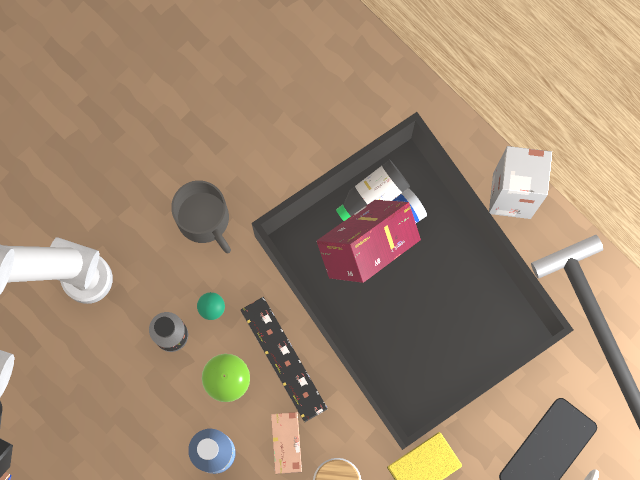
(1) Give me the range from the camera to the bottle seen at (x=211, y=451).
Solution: 2.26 m.
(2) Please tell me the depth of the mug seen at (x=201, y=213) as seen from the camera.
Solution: 2.48 m.
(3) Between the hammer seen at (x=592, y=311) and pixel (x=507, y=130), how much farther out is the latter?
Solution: 0.82 m.
